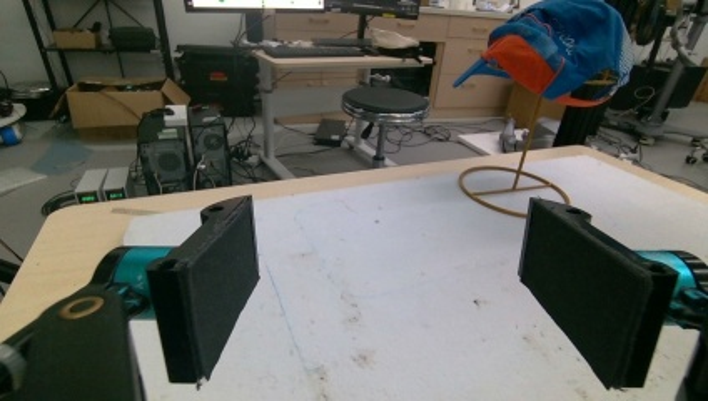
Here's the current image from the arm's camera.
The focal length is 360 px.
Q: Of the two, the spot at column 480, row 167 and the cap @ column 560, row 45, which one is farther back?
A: spot at column 480, row 167
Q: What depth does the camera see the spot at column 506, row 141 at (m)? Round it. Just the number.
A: 2.52
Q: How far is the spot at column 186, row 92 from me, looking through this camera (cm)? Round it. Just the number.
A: 263
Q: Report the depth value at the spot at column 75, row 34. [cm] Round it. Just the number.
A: 237
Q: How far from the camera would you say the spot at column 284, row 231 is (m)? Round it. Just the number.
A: 0.42
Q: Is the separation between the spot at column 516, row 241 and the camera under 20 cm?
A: No.
